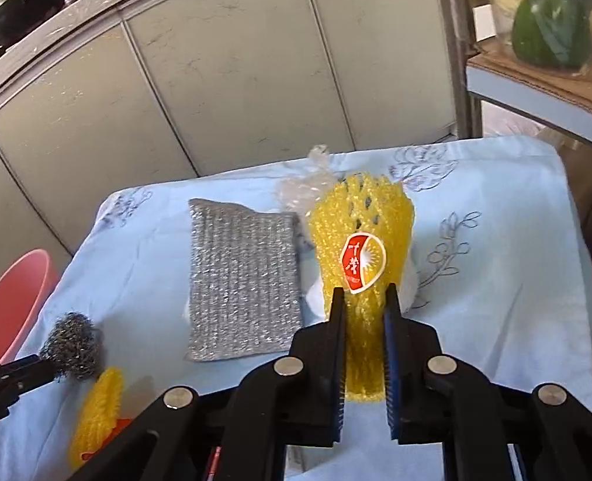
Input: Which object lies further away from the lens, the spot at pixel (443, 374) or the spot at pixel (217, 376)?
Output: the spot at pixel (217, 376)
Input: Is the distance from the camera to the spot at pixel (290, 398) greater than the distance to the spot at pixel (535, 420)? Yes or no?
Output: yes
Input: Depth order question: does the spot at pixel (511, 172) come after the spot at pixel (585, 421) going away from the camera? Yes or no?
Output: yes
Input: Compute the depth of the spot at pixel (428, 452) in camera coordinates. A rough figure will do.
Output: 15 cm
